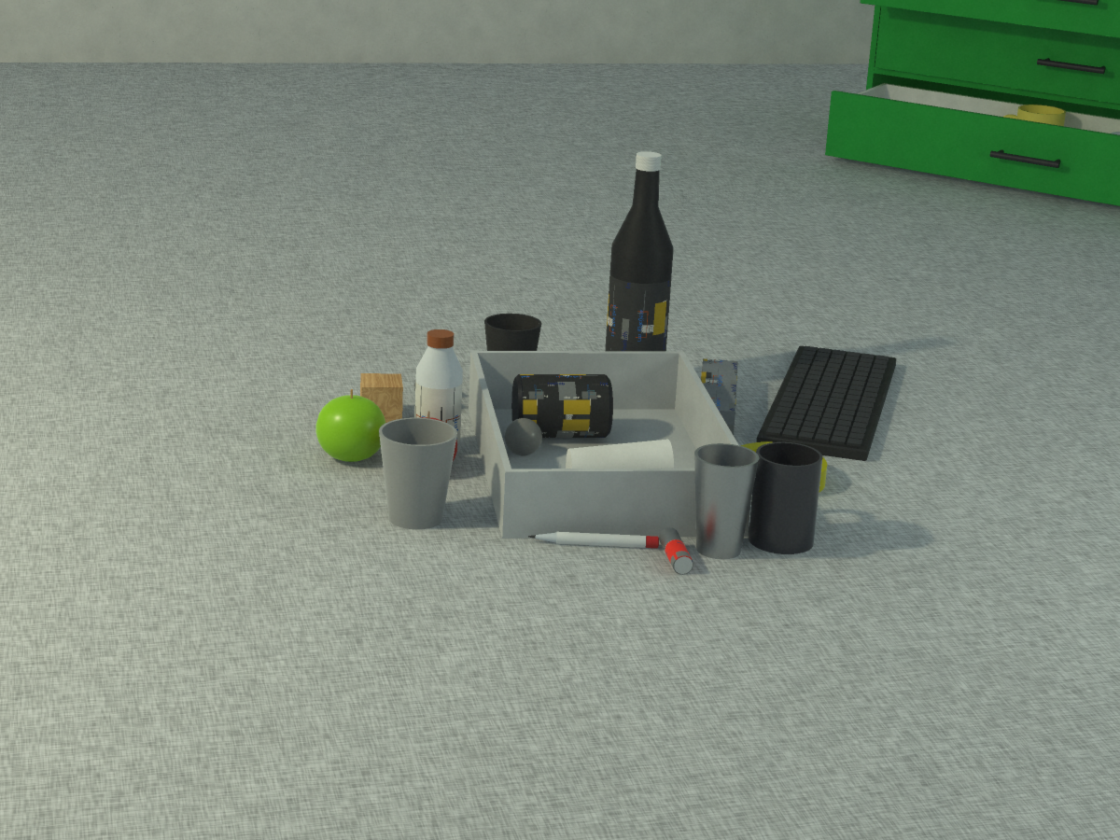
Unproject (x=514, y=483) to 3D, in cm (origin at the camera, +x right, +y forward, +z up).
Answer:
(-4.6, 204.4, -6.4)

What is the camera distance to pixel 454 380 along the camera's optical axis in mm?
2235

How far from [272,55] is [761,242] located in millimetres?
1596

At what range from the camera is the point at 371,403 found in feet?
7.31

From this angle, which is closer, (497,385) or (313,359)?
(497,385)

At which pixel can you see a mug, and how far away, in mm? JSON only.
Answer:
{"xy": [785, 497], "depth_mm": 2041}

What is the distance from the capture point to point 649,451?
2141mm

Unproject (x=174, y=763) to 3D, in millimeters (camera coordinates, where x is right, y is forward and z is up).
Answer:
(-313, 1618, -278)

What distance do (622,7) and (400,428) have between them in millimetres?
2626

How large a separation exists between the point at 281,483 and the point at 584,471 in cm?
35.1

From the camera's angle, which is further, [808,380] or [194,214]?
[194,214]

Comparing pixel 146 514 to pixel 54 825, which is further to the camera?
pixel 146 514

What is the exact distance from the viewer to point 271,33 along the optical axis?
435.1 cm

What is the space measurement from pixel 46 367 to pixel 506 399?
57.9cm

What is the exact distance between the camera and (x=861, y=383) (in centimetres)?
252.7

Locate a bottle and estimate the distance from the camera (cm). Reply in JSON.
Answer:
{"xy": [640, 269], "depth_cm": 241.8}

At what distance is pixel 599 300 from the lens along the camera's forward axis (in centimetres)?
285.9

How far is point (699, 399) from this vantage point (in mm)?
2303

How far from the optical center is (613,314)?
2455 mm
